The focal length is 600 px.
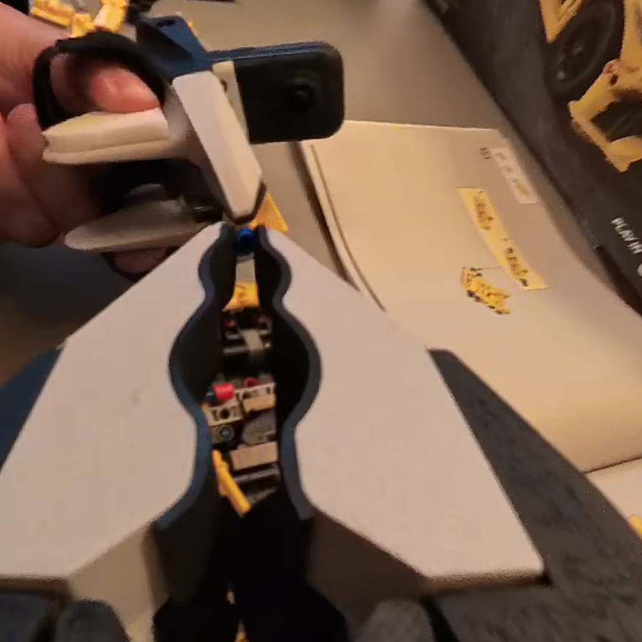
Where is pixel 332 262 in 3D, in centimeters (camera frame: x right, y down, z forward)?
(0.5, -3.6, 36.3)

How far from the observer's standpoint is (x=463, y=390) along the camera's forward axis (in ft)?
0.299

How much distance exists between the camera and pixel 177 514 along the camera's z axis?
6.9 centimetres

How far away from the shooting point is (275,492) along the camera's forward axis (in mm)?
239

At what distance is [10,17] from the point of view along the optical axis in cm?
21.2

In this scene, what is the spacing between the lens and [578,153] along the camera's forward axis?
0.472 metres

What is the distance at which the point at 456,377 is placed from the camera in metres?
0.093

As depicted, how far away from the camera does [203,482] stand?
7.4 cm

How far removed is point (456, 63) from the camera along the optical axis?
52.8 cm

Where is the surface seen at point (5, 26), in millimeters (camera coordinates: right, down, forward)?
(-119, -111, 210)

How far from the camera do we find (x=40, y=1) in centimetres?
35.3
